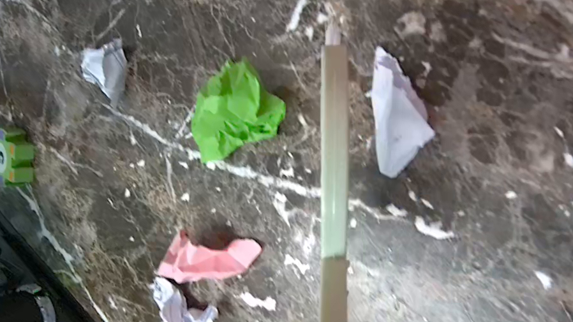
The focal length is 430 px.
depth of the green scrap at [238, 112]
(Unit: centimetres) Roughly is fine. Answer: 26cm
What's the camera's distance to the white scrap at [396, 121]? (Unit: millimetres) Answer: 222mm
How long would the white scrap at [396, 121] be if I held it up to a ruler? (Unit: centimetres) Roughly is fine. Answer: 5cm
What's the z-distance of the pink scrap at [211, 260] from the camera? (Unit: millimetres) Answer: 299mm
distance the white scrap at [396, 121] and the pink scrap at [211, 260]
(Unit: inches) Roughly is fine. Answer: 6in
